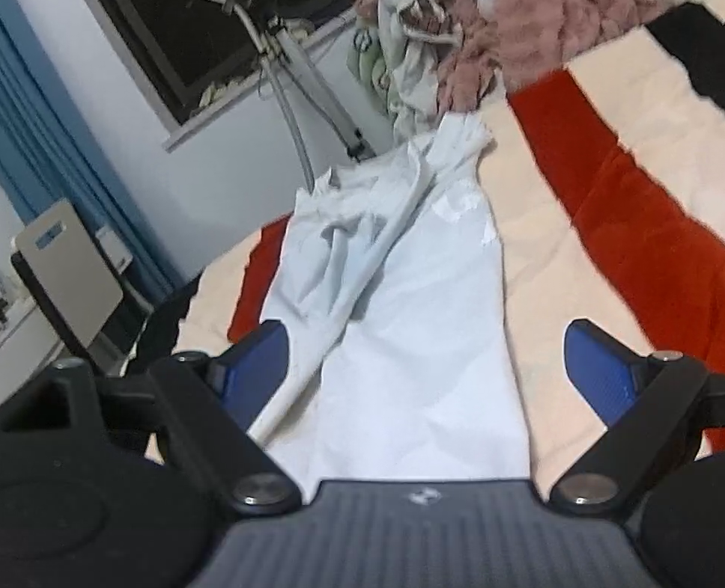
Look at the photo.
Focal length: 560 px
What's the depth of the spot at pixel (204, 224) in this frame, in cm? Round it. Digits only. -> 200
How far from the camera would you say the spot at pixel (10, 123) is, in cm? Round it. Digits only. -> 171
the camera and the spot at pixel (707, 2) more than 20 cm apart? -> yes
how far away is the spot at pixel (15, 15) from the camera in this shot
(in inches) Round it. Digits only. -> 62
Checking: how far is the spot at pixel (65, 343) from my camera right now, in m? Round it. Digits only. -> 1.29
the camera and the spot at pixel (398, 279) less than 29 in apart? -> yes
